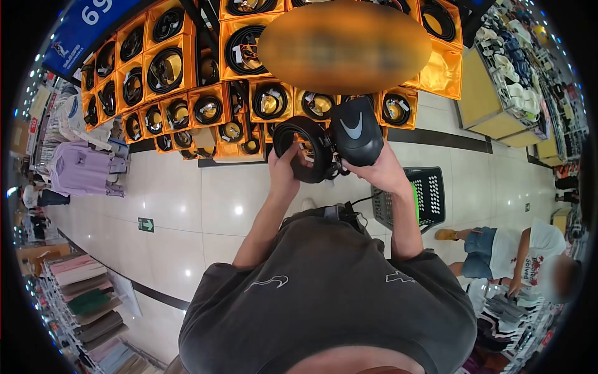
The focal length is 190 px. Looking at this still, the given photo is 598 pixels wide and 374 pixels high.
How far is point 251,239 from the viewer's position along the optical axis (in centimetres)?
38.4

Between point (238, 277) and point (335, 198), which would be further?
point (335, 198)

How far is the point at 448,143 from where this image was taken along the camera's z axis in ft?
5.321

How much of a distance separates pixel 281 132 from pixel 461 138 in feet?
7.818

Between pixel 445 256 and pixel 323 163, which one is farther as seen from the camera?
pixel 445 256

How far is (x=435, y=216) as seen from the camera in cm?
110.4

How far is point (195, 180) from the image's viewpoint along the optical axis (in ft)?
5.190

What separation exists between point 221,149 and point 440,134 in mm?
2087

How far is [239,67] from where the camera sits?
350mm

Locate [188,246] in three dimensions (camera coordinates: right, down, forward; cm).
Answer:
(-108.9, 59.7, 152.0)

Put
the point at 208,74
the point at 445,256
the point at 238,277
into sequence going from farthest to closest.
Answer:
1. the point at 445,256
2. the point at 208,74
3. the point at 238,277

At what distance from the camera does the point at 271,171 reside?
36.4 centimetres

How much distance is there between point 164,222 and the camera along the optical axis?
156.2cm

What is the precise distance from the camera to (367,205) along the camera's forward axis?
1.557m

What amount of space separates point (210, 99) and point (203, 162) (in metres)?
1.112

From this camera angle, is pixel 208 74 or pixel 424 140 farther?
pixel 424 140

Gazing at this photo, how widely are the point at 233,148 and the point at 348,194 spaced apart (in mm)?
1025

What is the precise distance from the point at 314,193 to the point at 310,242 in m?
1.344

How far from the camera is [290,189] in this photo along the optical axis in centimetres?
36.4

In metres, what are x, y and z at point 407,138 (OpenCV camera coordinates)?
(0.983, -0.427, 1.591)

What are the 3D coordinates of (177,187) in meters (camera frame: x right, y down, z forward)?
(-1.212, 0.037, 1.559)

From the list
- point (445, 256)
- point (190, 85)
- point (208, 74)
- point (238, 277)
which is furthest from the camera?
point (445, 256)

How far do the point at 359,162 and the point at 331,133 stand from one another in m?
0.061
